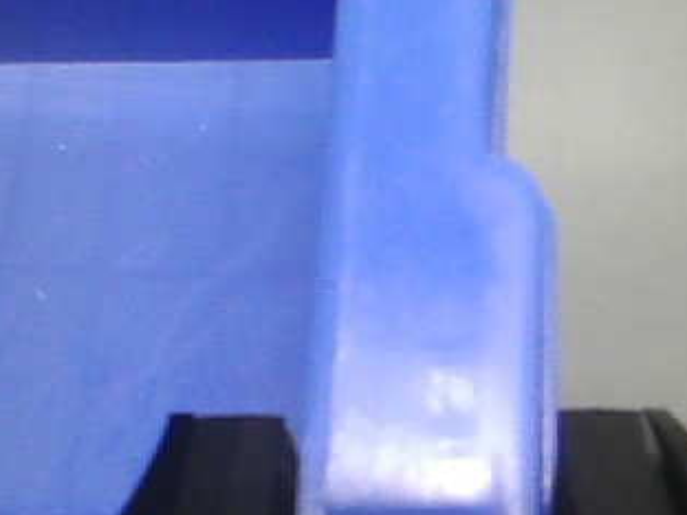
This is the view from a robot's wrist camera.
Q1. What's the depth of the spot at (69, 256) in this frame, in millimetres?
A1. Roughly 301 mm from the viewpoint.

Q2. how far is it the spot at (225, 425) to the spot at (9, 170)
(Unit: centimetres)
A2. The distance is about 22.4 cm.

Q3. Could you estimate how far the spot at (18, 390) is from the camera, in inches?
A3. Depth: 11.5 in.

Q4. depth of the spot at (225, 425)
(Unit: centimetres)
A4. The spot at (225, 425) sits about 10.9 cm away.

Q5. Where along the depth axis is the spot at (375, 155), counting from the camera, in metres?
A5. I'd estimate 0.098 m.

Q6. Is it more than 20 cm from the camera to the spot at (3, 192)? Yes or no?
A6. yes

